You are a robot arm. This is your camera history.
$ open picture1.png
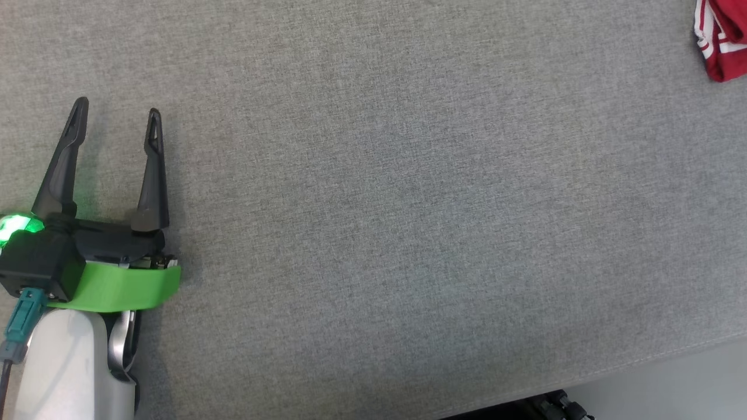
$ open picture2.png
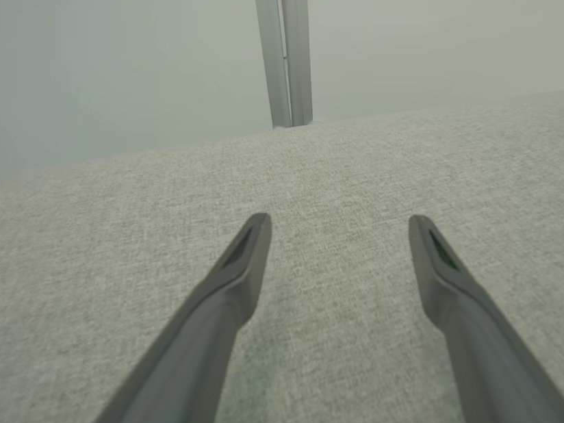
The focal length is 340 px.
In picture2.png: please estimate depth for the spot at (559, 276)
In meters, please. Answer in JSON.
{"value_m": 0.105}

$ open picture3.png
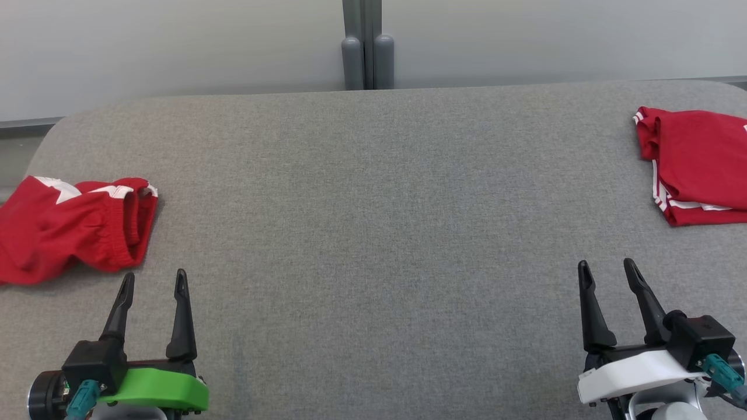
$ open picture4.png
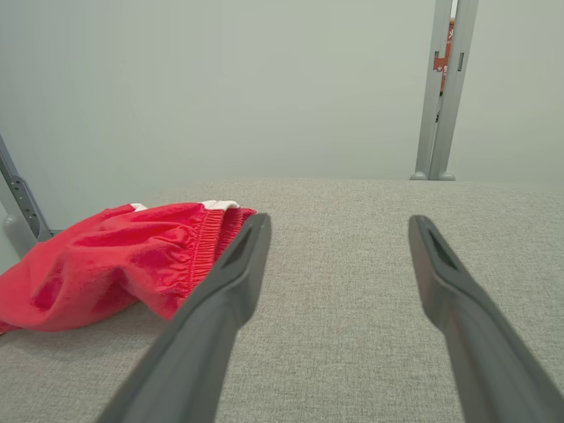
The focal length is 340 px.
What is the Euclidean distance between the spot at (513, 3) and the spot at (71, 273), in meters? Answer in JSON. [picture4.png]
{"value_m": 0.771}

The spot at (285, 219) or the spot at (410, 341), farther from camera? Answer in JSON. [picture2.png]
{"value": "spot at (285, 219)"}

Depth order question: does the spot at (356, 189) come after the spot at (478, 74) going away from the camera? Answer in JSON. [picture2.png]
{"value": false}

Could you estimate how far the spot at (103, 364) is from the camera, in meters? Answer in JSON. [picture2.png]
{"value_m": 0.106}

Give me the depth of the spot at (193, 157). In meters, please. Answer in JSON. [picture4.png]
{"value_m": 0.810}

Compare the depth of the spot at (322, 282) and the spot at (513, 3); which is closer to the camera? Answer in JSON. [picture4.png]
{"value": "spot at (322, 282)"}

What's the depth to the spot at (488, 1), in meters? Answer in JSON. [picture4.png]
{"value_m": 0.555}

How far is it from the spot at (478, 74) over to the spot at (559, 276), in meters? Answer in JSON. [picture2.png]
{"value_m": 0.657}

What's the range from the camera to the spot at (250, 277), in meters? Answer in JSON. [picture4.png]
{"value_m": 0.087}

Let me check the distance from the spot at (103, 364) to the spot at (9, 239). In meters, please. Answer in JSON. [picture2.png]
{"value_m": 0.099}

